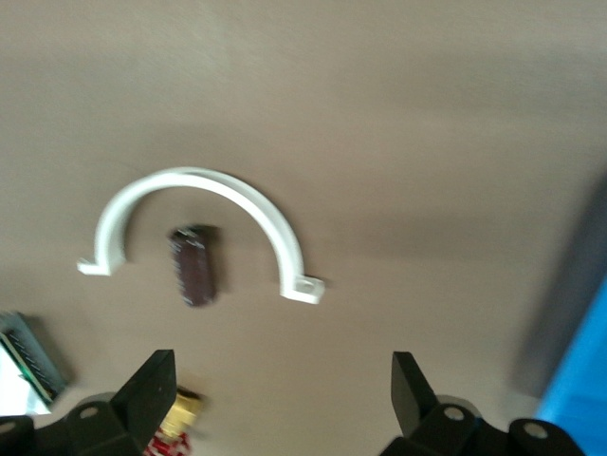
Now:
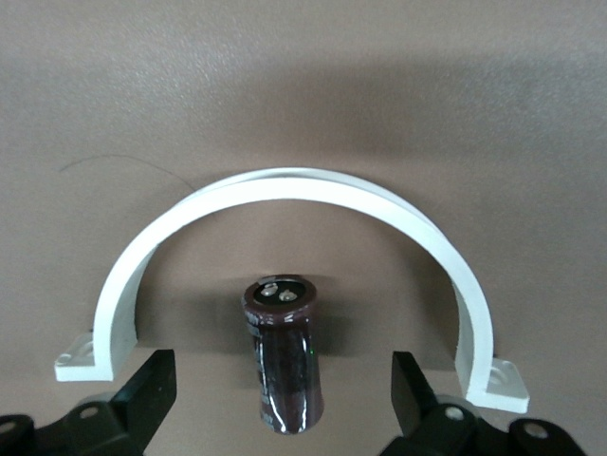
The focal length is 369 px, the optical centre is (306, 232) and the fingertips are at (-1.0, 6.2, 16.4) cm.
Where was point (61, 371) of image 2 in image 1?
[81, 267]
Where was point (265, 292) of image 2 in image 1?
[183, 233]
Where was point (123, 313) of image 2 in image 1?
[115, 240]
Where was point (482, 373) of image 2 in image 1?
[290, 281]
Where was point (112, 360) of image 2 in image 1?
[109, 264]
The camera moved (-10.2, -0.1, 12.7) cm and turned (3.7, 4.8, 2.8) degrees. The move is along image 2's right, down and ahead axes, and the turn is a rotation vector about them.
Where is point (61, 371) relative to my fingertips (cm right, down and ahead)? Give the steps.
Match in image 1: (81, 267)
Lens distortion: small
Without the rotation = (81, 267) rotated by (-3.7, -4.8, -2.8) degrees = (37, 307)
Parallax in y = 307 − 371 = -64 px
Pixels from centre = 307 − 232 = 75 px
Depth = (focal length × move down − pixels from centre × move ahead) ÷ parallax = (369 × (-0.1) − 75 × 12.7) ÷ (-64) = (-36.9 − 952.5) ÷ (-64) = -989.4 ÷ (-64) = 15.5 cm
Right of the camera = (x − centre x) × depth ÷ focal length = (61 − 306) × 15.5 ÷ 369 = -10.3 cm
Down from the camera = (y − centre y) × depth ÷ focal length = (371 − 232) × 15.5 ÷ 369 = 5.8 cm
From the fingertips = (right, down, depth) − fingertips = (-10.3, 5.8, 15.5) − (-1.0, 6.2, 16.4) = (-9.3, -0.4, -0.9) cm
Between the fingers? no
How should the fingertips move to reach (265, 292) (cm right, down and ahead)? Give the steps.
Match in image 1: (183, 233)
Lens distortion: small
Without the rotation = (183, 233) rotated by (-3.7, -4.8, -2.8) degrees = (148, 264)
Parallax in x = 148 − 265 = -117 px
Pixels from centre = 148 − 306 = -158 px
Depth = (focal length × move right − pixels from centre × move ahead) ÷ parallax = (369 × (-10.2) − (-158) × 12.7) ÷ (-117) = (-3763.8 − (-2006.6)) ÷ (-117) = -1757.2 ÷ (-117) = 15.0 cm
Right of the camera = (x − centre x) × depth ÷ focal length = (265 − 306) × 15.0 ÷ 369 = -1.7 cm
Down from the camera = (y − centre y) × depth ÷ focal length = (292 − 232) × 15.0 ÷ 369 = 2.4 cm
From the fingertips = (right, down, depth) − fingertips = (-1.7, 2.4, 15.0) − (-1.0, 6.2, 16.4) = (-0.7, -3.8, -1.4) cm
Between the fingers? no
